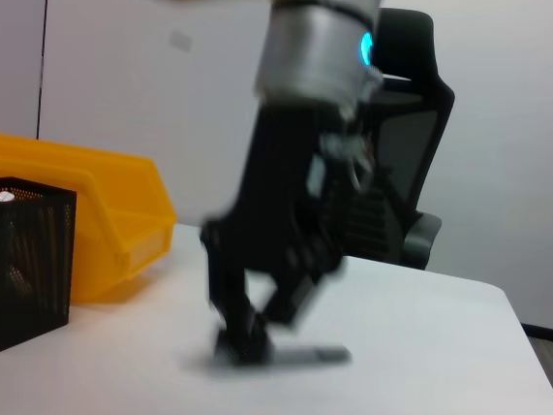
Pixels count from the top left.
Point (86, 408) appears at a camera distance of 36 cm.
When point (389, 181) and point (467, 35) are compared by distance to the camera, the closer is point (389, 181).
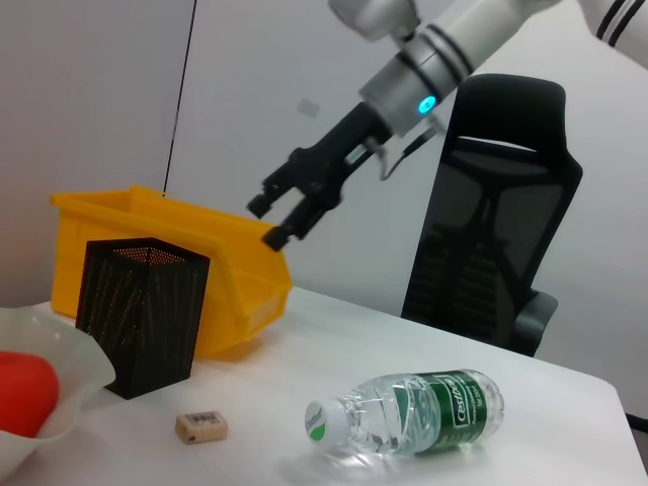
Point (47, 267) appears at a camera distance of 73 cm.
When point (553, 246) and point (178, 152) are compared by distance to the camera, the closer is point (178, 152).
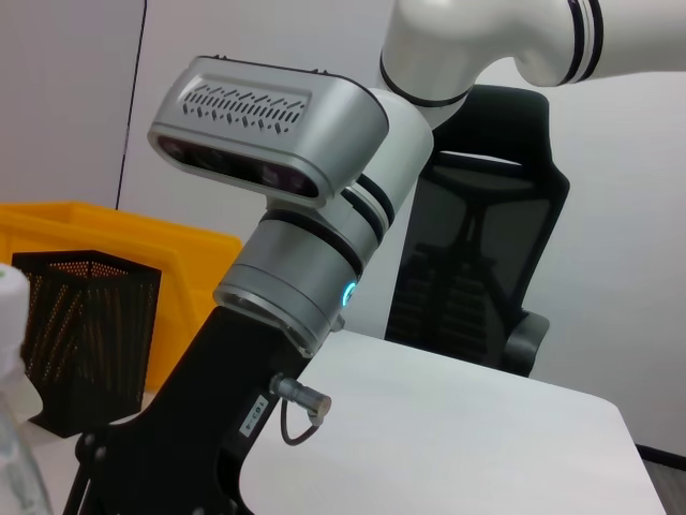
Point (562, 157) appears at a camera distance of 236 cm.
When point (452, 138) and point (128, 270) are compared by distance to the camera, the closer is point (128, 270).
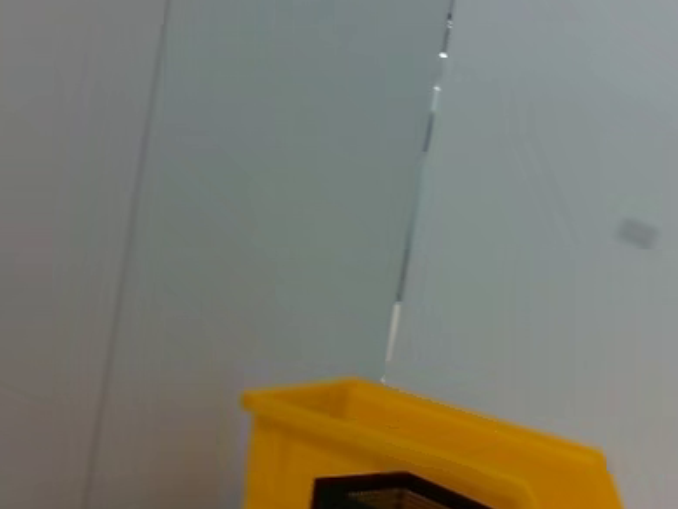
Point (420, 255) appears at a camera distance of 99 cm.
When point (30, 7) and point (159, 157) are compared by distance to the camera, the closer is point (30, 7).
